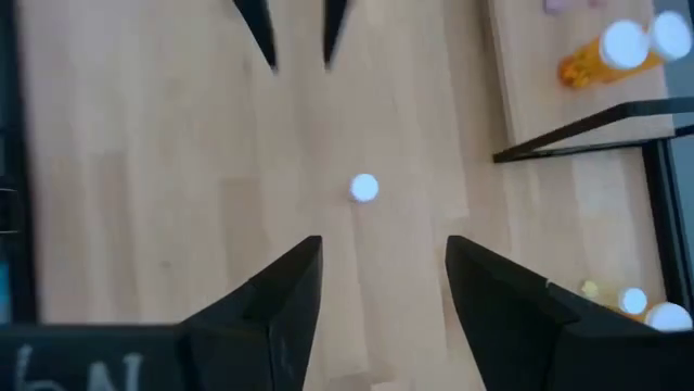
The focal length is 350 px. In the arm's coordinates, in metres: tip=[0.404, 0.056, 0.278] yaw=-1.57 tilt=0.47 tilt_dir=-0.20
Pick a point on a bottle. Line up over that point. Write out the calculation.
Bottle: pixel (364, 189)
Spot straight below the gripper: (330, 236)
Error right in the image ≈ 0.029 m
Error up in the image ≈ 0.047 m
Image right, in the arm's axes = (cos(yaw), sin(yaw)) = (cos(-1.57), sin(-1.57)) = (0.001, -1.000)
Image up, in the arm's axes = (-sin(yaw), cos(yaw)) = (1.000, 0.001)
Move = error right × image right + error up × image up = 0.029 × (0.001, -1.000) + 0.047 × (1.000, 0.001) = (0.047, -0.029) m
Goal = tip + move = (0.404, 0.056) + (0.047, -0.029) = (0.451, 0.027) m
Distance to move = √(0.047² + (-0.029)²) = 0.055 m
Lined up before the move (within 0.02 m)? 0.055 ≥ 0.02, so no
